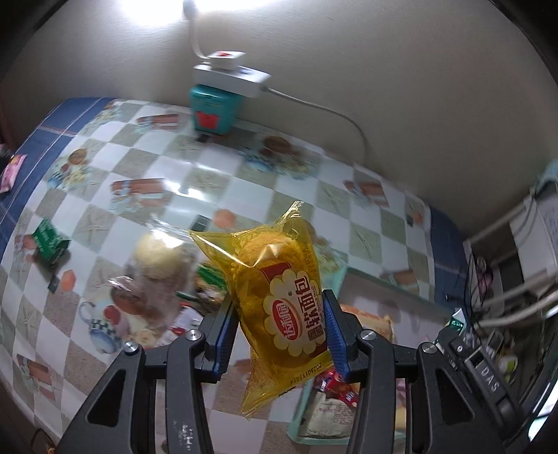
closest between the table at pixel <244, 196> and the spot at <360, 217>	The table at pixel <244, 196>
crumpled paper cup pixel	No crumpled paper cup in view
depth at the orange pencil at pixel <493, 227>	Not in the image
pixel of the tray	<380, 283>
